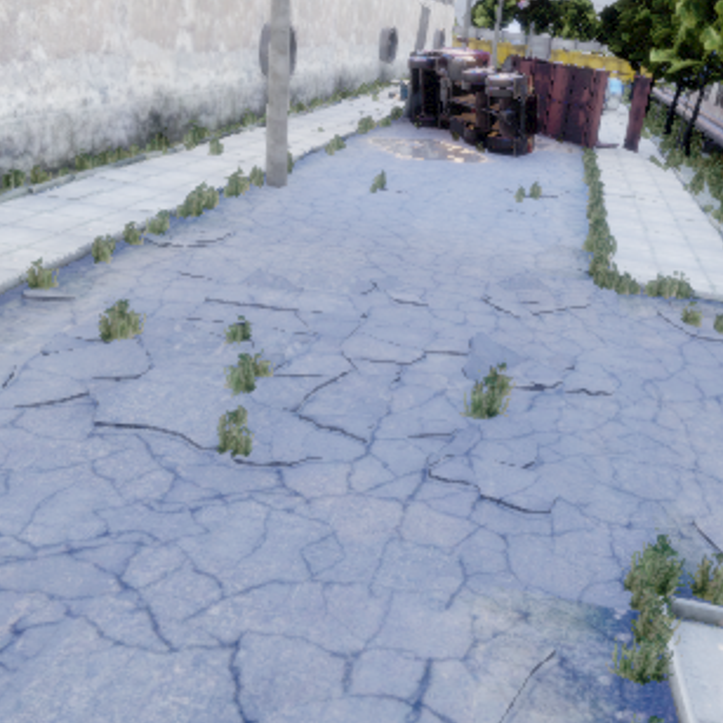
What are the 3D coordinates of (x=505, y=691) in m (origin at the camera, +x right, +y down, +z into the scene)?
(1.04, 2.30, 5.32)

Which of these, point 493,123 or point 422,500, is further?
point 493,123

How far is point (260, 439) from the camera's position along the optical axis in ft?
26.9

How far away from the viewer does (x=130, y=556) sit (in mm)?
6576

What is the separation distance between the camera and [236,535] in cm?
685

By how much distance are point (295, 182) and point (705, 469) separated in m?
14.0

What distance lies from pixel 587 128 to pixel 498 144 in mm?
6305

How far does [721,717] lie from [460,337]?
6692 millimetres

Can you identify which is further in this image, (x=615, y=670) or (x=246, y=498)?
(x=246, y=498)

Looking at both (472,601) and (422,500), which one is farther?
(422,500)

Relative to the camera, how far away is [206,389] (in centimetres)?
920

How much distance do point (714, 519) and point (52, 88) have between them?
1647cm

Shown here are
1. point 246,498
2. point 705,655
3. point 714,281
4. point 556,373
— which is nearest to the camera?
point 705,655

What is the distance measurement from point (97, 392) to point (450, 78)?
944 inches

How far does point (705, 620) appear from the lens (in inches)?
235

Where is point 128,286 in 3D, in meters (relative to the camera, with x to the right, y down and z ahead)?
(-3.46, -1.19, 12.13)

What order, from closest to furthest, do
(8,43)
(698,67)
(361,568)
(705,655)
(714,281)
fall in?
(705,655)
(361,568)
(714,281)
(8,43)
(698,67)

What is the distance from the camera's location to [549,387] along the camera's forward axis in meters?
9.63

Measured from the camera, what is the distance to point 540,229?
17327 millimetres

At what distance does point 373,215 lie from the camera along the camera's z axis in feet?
56.5

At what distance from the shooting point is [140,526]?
6.93 metres

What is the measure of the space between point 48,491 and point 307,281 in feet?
20.7

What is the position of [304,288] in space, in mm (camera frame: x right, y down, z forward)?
(-843, -1229, 12568)
